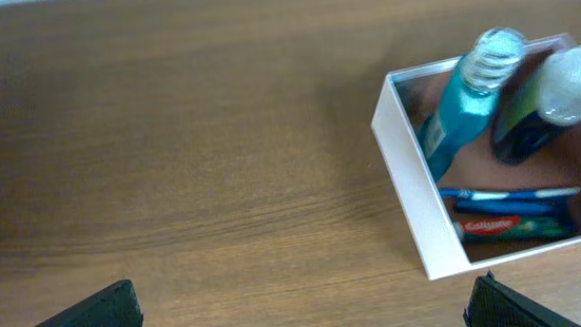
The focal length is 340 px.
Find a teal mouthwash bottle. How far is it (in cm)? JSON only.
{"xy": [451, 128], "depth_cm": 28.9}
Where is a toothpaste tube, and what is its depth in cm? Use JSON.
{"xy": [510, 228], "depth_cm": 34.6}
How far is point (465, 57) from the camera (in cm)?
27.3
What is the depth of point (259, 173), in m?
0.395
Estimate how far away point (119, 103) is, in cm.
43.8
